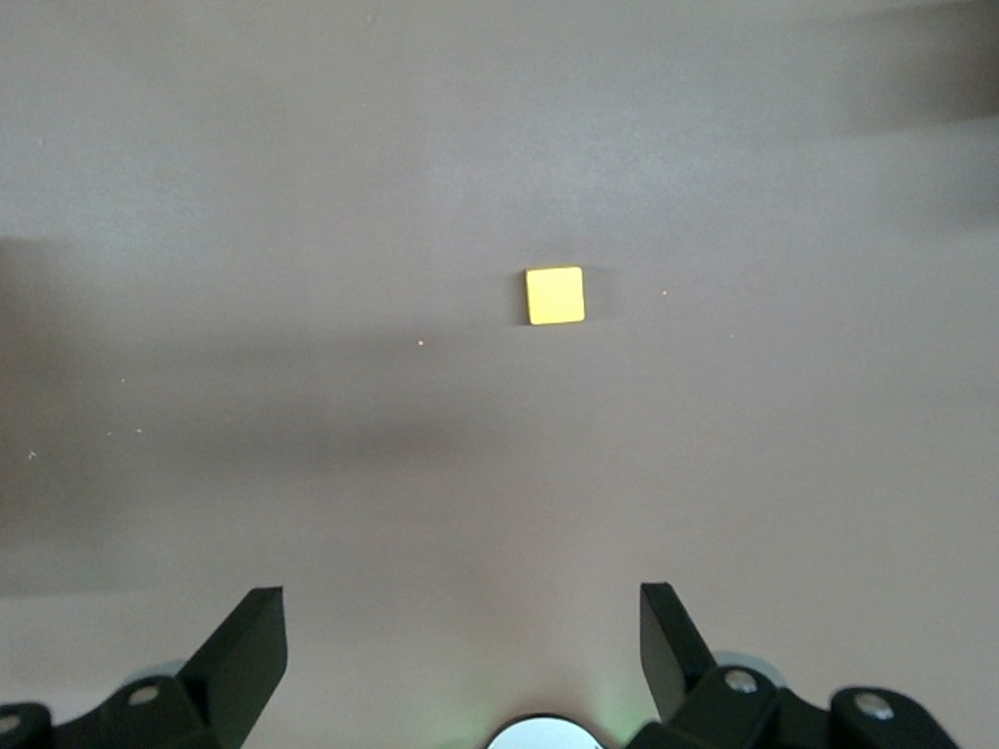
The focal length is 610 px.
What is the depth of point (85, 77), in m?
0.561
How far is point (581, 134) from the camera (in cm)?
56.6
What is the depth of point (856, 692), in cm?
10.1
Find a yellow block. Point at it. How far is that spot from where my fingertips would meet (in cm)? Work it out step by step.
Where the fingertips would meet: pixel (463, 596), depth ≈ 16.4 cm
Yellow block: pixel (553, 287), depth ≈ 55.5 cm
Forward = object depth - fingertip depth = 55.5 - 16.4 = 39.1 cm
Right of the fingertips ≈ 5.7 cm
Down from the fingertips ≈ -14.1 cm
Distance = √(forward² + right² + down²) = √(39.1² + 5.7² + (-14.1)²) = 42.0 cm
